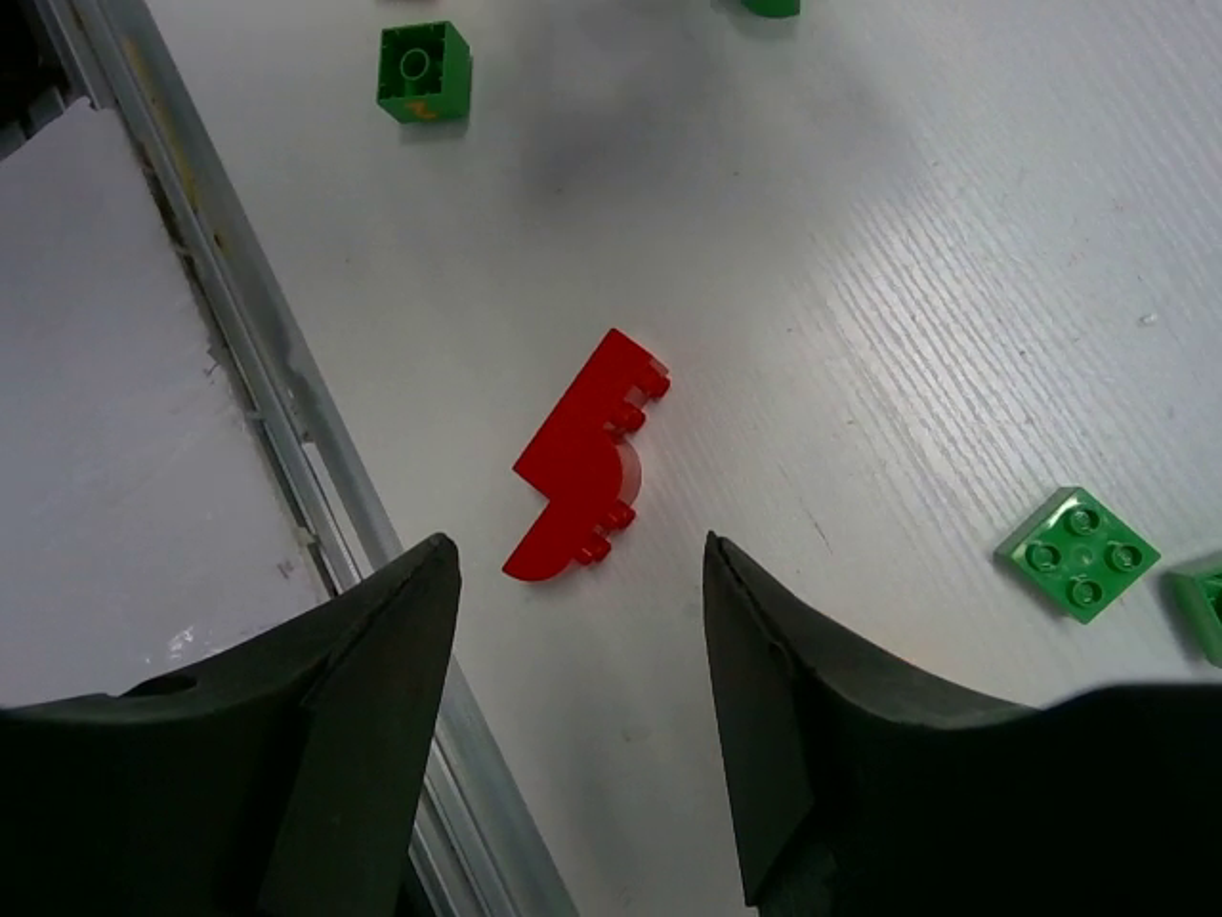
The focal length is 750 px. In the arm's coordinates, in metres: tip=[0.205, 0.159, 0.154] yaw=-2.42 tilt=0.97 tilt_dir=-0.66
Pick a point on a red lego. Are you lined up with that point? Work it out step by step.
Red lego: pixel (579, 463)
Going straight down, the gripper lands at: (693, 534)
Error right in the picture ≈ -0.037 m
Error up in the picture ≈ 0.026 m
Picture right, in the arm's axes = (cos(yaw), sin(yaw)) = (cos(-2.42), sin(-2.42)) = (-0.751, -0.661)
Picture up, in the arm's axes = (-sin(yaw), cos(yaw)) = (0.661, -0.751)
Move = error right × picture right + error up × picture up = -0.037 × (-0.751, -0.661) + 0.026 × (0.661, -0.751) = (0.045, 0.005) m
Target = tip + move = (0.205, 0.159) + (0.045, 0.005) = (0.250, 0.164) m
Length of the move = √(0.045² + 0.005²) = 0.045 m
Lined up (within 0.02 m)? 0.045 ≥ 0.02, so no
